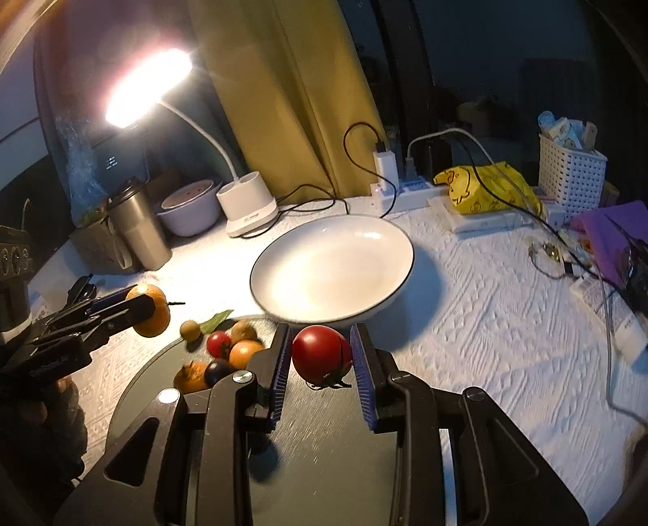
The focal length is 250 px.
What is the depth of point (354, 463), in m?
0.124
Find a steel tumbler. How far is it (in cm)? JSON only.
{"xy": [140, 227], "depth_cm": 34.0}
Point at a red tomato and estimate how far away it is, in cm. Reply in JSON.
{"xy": [322, 354], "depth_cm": 11.3}
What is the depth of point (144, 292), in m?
0.155
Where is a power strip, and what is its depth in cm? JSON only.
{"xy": [409, 188], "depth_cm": 35.7}
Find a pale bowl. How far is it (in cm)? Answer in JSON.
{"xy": [190, 211], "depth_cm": 40.4}
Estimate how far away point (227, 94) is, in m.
0.329
